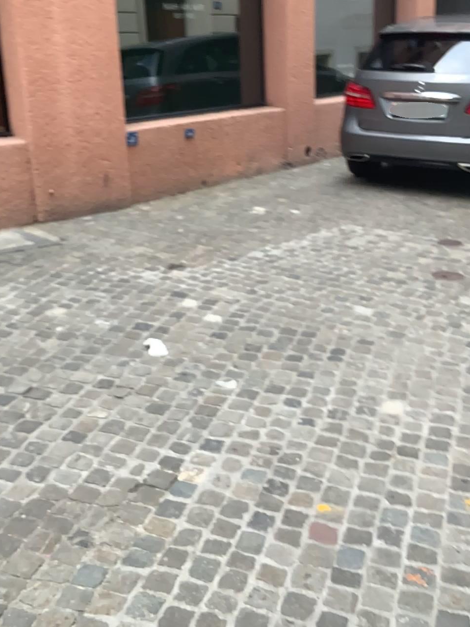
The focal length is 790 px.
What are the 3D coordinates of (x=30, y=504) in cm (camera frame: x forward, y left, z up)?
(263, 68, -63)

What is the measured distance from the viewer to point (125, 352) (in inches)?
150

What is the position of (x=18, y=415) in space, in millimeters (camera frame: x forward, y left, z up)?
(3166, 865, -409)

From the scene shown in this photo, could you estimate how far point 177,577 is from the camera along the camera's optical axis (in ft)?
7.70

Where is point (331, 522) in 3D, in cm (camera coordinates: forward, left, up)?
(264, -32, -68)

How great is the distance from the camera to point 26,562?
2359 millimetres

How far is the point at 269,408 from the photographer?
337cm

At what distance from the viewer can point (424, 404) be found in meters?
3.47

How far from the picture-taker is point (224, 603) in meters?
2.26

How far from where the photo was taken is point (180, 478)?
9.33 ft

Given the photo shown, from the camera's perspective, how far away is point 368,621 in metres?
2.22

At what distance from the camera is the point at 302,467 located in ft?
9.69
